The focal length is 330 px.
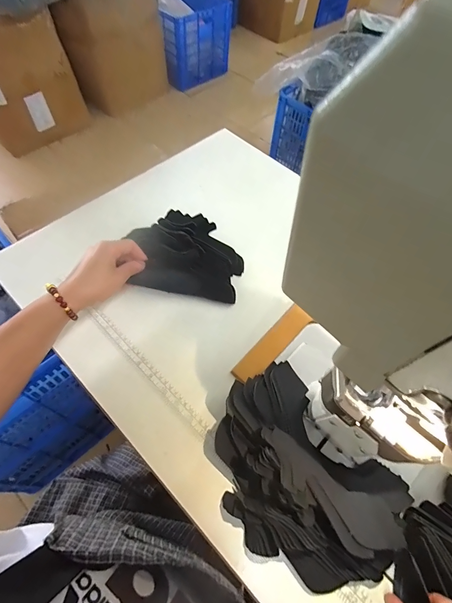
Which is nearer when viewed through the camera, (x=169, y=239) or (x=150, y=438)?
(x=150, y=438)

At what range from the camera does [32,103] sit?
5.906 ft

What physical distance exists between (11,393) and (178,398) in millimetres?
204

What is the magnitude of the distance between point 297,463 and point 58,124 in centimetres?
232.6

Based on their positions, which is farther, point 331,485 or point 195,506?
point 195,506

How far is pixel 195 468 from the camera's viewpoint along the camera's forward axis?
0.39 metres

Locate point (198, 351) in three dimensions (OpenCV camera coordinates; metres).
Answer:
(-0.039, 0.072, 0.466)

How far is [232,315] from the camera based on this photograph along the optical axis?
49.2 centimetres

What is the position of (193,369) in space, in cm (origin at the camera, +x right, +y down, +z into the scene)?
(-4.6, 9.5, 45.4)

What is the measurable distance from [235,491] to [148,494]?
203mm

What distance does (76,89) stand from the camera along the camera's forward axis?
1.92m

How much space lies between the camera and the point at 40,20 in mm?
1598

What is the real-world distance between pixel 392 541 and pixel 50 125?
2.40 m

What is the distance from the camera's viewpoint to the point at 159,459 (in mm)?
389

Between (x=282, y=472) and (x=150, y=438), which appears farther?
(x=150, y=438)

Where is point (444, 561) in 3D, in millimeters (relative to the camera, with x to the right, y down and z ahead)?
(225, 268, 331)

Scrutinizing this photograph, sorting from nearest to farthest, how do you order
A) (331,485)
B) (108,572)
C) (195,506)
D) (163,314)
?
(108,572) < (331,485) < (195,506) < (163,314)

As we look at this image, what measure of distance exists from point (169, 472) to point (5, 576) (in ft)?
0.66

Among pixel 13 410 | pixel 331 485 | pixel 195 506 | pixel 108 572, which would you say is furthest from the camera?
pixel 13 410

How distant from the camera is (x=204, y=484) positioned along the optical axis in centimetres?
38.2

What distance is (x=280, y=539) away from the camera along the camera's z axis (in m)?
0.33

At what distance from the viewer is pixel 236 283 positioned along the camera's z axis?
0.52 m

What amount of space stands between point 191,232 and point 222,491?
0.35 metres
